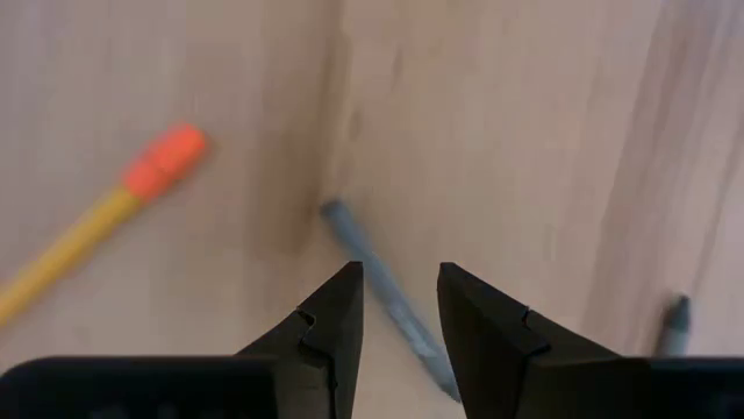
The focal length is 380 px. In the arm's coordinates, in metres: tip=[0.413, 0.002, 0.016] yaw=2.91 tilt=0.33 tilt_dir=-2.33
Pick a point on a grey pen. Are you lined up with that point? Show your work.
Grey pen: pixel (427, 349)
Where the gripper would land: (390, 263)
Offset right in the image ≈ 0.012 m
Offset up in the image ≈ -0.031 m
Image right, in the arm's axes = (cos(yaw), sin(yaw)) = (cos(2.91), sin(2.91)) = (-0.973, 0.230)
Image up, in the arm's axes = (-sin(yaw), cos(yaw)) = (-0.230, -0.973)
Move = offset right × image right + offset up × image up = 0.012 × (-0.973, 0.230) + (-0.031) × (-0.230, -0.973) = (-0.005, 0.033) m
Target = tip + move = (0.413, 0.002) + (-0.005, 0.033) = (0.408, 0.035) m
Distance to move = √((-0.005)² + 0.033²) = 0.033 m
Lined up (within 0.02 m)? 0.033 ≥ 0.02, so no
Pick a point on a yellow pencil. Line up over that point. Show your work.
Yellow pencil: pixel (174, 151)
Where the gripper would land: (390, 263)
Offset right in the image ≈ -0.065 m
Offset up in the image ≈ 0.036 m
Image right, in the arm's axes = (cos(yaw), sin(yaw)) = (cos(2.91), sin(2.91)) = (-0.973, 0.230)
Image up, in the arm's axes = (-sin(yaw), cos(yaw)) = (-0.230, -0.973)
Move = offset right × image right + offset up × image up = -0.065 × (-0.973, 0.230) + 0.036 × (-0.230, -0.973) = (0.055, -0.050) m
Target = tip + move = (0.413, 0.002) + (0.055, -0.050) = (0.468, -0.048) m
Distance to move = √(0.055² + (-0.050)²) = 0.074 m
Lined up already (within 0.02 m)? 0.074 ≥ 0.02, so no
